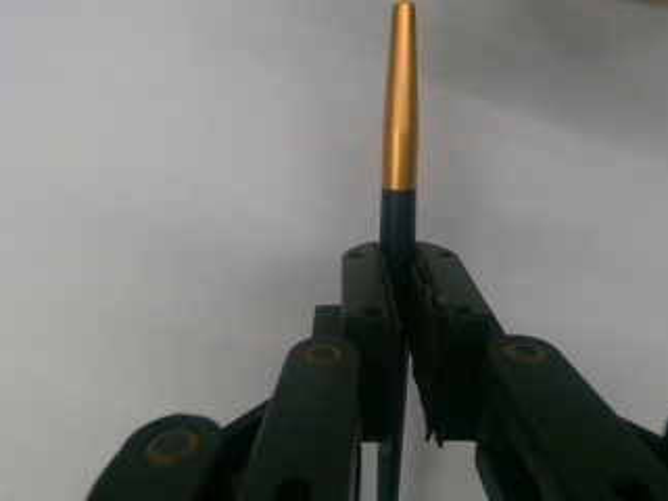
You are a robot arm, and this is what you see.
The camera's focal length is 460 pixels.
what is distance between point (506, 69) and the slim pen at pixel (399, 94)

approximately 5.3 cm

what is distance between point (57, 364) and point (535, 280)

approximately 14.8 cm

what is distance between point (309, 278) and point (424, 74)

approximately 6.4 cm

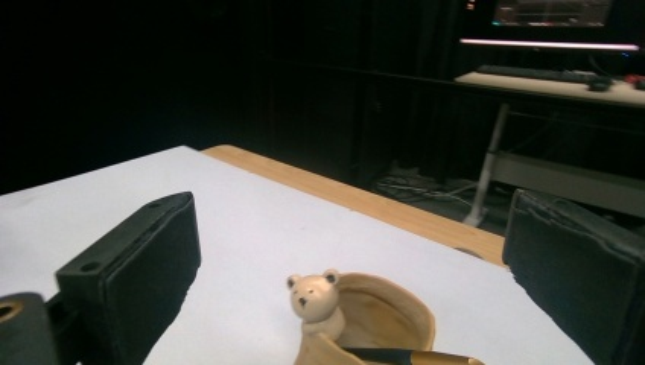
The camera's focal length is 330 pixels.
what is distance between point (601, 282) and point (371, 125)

approximately 164.0 cm

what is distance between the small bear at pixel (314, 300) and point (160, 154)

approximately 53.9 cm

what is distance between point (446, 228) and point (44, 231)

approximately 50.0 cm

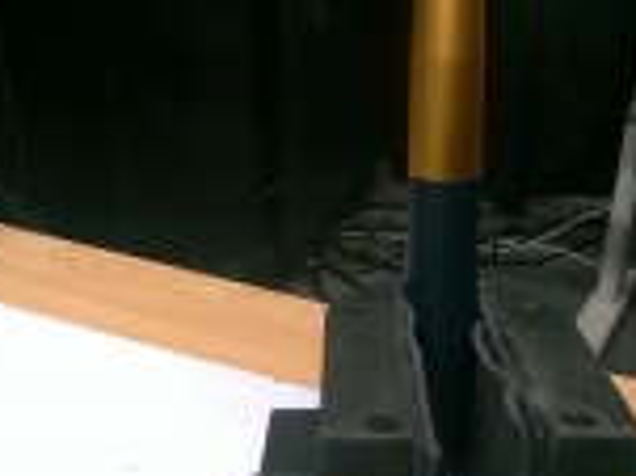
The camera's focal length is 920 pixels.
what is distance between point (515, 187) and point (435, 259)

approximately 207.6 cm

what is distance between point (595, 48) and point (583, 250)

approximately 43.9 cm

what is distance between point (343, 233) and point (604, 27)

approximately 69.2 cm

